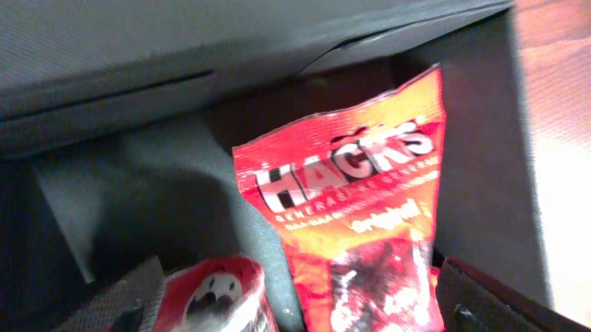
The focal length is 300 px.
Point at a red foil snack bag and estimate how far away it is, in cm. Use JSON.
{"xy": [337, 174], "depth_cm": 13.7}
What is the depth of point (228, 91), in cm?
12.9
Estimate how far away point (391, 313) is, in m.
0.151
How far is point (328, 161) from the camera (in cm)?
13.8
